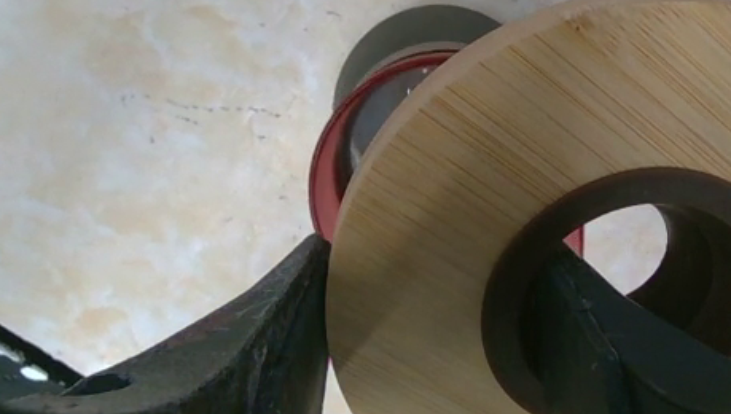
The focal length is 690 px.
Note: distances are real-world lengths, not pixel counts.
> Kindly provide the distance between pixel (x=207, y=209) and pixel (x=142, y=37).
3.2 inches
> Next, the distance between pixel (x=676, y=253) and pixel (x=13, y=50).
11.2 inches
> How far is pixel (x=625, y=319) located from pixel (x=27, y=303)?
12.6 inches
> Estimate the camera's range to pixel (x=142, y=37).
12.0 inches
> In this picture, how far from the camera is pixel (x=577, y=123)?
4.4 inches
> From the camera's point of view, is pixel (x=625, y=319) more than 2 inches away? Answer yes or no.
yes
